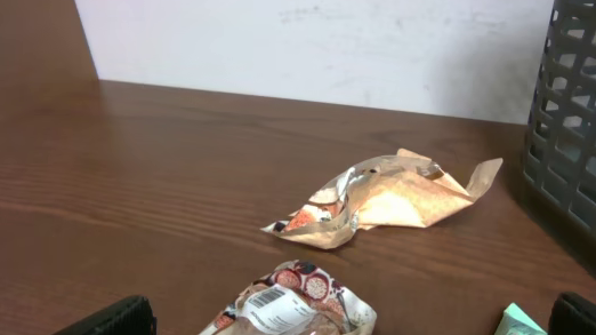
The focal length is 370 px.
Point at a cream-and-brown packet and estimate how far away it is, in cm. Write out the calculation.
Location: (396, 191)
Endpoints: (374, 158), (389, 224)
Size in the image = √((389 − 374)² + (224 − 158)²) = 68 px
Real size ≈ 6.7 cm
Depth = focal length × real size / size in the image = 370 × 6.7 / 68 = 36.5 cm
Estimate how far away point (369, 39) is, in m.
0.554
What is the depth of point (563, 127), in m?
0.323
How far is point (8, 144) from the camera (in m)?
0.472
